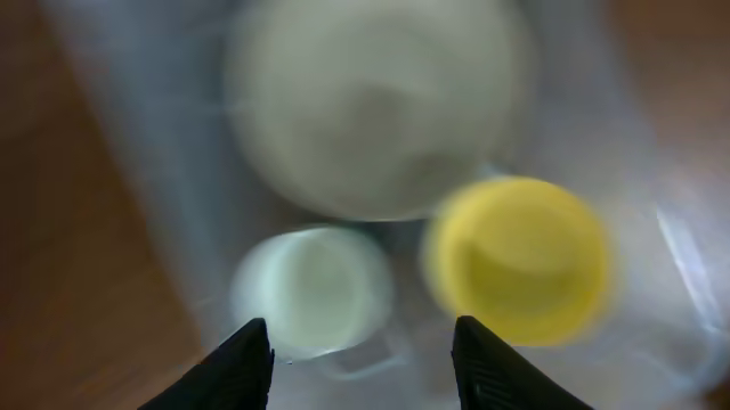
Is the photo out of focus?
Yes, most of the scene is blurry.

Tell me whether the jaws would still fall short of the cup at (314, 284) once pushed 24 centimetres along their axis.
no

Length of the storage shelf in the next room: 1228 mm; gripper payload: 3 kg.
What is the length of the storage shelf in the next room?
1228 mm

What's the horizontal offset of the cup at (314, 284) from the tool tip in this view, in centimetres?
4.1 centimetres left

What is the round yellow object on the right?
A yellow cup or bowl

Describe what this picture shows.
A blurry view past two black gripper fingers shows a large pale round dish, a smaller whitish cup-like object and a yellow cup or bowl in what looks like a clear or grey container on a brown surface.

